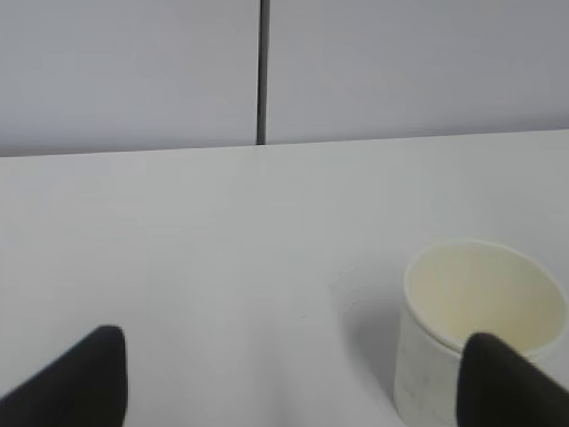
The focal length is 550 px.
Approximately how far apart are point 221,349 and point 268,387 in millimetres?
37

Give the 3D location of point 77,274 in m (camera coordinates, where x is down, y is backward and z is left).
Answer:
(0.040, -0.359, 0.135)

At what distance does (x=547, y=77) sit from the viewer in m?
0.524

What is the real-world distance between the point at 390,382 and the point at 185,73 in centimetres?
29.2

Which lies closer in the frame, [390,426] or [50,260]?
[390,426]

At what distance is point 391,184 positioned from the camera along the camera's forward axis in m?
0.460

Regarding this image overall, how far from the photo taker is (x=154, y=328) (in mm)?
325

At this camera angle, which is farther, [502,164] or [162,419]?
[502,164]

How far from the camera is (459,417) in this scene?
0.120 metres

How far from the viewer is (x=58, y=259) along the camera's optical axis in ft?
1.213

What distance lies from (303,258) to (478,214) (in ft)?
0.494

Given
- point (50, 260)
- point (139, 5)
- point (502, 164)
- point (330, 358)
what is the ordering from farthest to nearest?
point (502, 164) → point (139, 5) → point (50, 260) → point (330, 358)

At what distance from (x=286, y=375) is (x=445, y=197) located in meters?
0.219

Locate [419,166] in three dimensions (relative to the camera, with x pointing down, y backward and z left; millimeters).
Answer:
(-41, -484, -119)

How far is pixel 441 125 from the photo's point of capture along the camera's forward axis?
1.746ft

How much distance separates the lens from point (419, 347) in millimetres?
240

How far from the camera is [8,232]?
389mm

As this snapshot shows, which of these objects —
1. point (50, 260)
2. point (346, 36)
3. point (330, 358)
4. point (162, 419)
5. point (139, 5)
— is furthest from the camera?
point (346, 36)

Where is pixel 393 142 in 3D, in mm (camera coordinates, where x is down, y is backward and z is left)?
(-68, -519, -104)

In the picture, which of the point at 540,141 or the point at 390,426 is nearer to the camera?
the point at 390,426

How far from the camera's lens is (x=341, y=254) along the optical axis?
1.265 ft

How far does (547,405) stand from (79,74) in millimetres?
429
